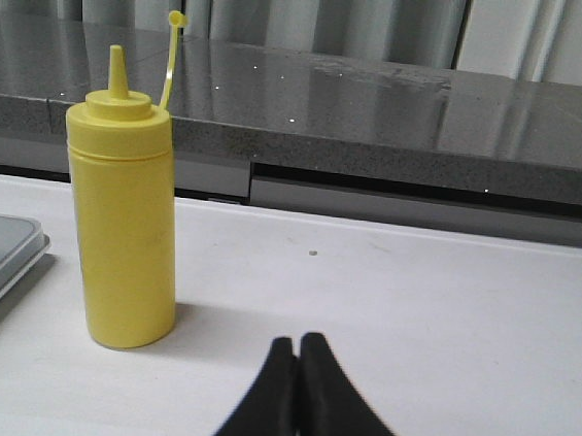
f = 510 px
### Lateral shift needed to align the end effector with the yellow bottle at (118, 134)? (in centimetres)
10.6 cm to the left

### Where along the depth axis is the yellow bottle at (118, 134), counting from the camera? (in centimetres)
about 29.1 cm

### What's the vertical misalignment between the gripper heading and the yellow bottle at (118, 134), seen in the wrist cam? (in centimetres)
2.3 cm up

